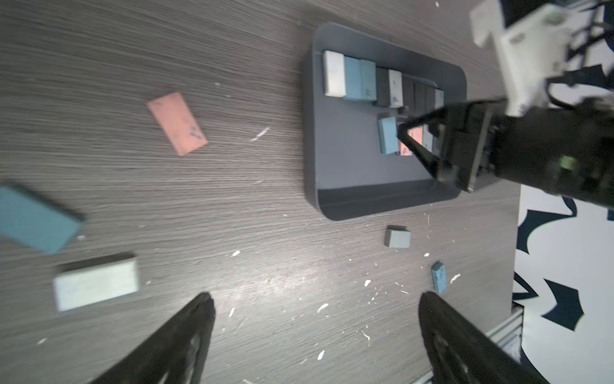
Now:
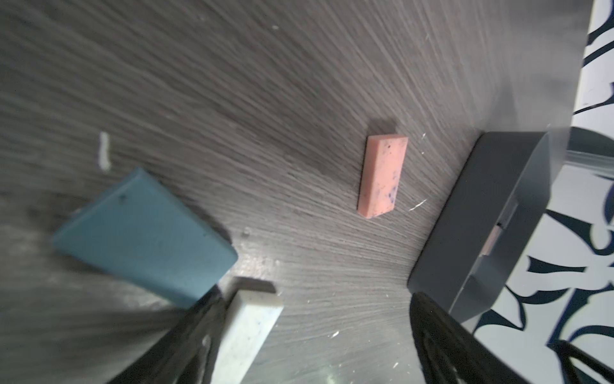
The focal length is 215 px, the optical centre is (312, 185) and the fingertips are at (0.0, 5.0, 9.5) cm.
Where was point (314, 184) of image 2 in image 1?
[123, 148]
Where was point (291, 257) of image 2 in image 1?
[136, 199]
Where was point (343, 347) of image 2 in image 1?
[256, 265]
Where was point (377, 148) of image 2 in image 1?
[150, 108]
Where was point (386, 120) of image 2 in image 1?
[161, 89]
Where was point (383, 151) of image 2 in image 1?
[157, 108]
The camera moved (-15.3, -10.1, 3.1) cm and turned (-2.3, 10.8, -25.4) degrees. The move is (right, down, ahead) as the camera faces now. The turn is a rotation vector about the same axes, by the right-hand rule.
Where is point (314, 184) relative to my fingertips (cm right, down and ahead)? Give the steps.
Same point in image 1: (123, 148)
Lens distortion: small
Without the rotation = (123, 148) rotated by (2.3, -10.8, 25.4) degrees = (81, 25)
Disparity in x = 81 - 314 = -233 px
Pixels from centre = 81 - 312 = -231 px
Depth = (focal length * move right - pixels from centre * move ahead) / disparity = (215 * (-15.3) - (-231) * 3.1) / (-233) = (-3289.5 - (-716.1)) / (-233) = -2573.4 / (-233) = 11.0 cm
Right of the camera = (x - centre x) * depth / focal length = (314 - 312) * 11.0 / 215 = 0.1 cm
Down from the camera = (y - centre y) * depth / focal length = (184 - 185) * 11.0 / 215 = -0.1 cm
Offset = (right, down, depth) - fingertips = (0.1, -0.1, 11.0) - (0.0, 5.0, 9.5) = (0.1, -5.1, 1.5) cm
If I closed now, would that point be between the fingertips? no
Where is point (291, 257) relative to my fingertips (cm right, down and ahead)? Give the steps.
Same point in image 1: (136, 199)
Lens distortion: small
Without the rotation = (136, 199) rotated by (2.3, -10.8, 25.4) degrees = (71, 90)
Disparity in x = 71 - 291 = -220 px
Pixels from centre = 71 - 312 = -241 px
Depth = (focal length * move right - pixels from centre * move ahead) / disparity = (215 * (-15.3) - (-241) * 3.1) / (-220) = (-3289.5 - (-747.1)) / (-220) = -2542.4 / (-220) = 11.6 cm
Right of the camera ≈ -1.1 cm
Down from the camera ≈ 3.6 cm
Offset = (right, down, depth) - fingertips = (-1.1, 3.6, 11.6) - (0.0, 5.0, 9.5) = (-1.1, -1.4, 2.1) cm
If I closed now, would that point be between the fingertips? no
